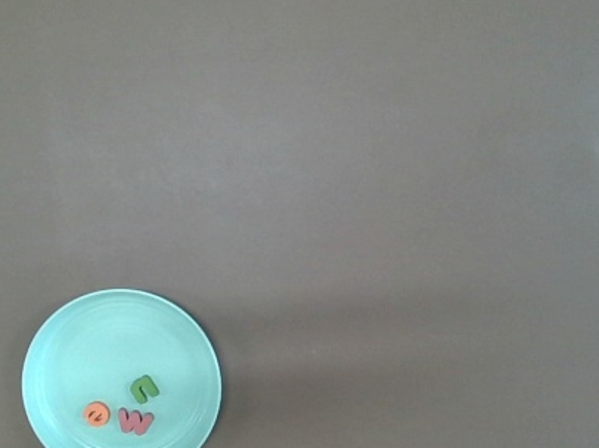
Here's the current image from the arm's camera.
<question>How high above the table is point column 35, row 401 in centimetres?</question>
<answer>~1.9 centimeters</answer>
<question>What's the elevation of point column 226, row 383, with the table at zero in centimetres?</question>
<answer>~0.0 centimeters</answer>
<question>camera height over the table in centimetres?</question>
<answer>~57.7 centimeters</answer>
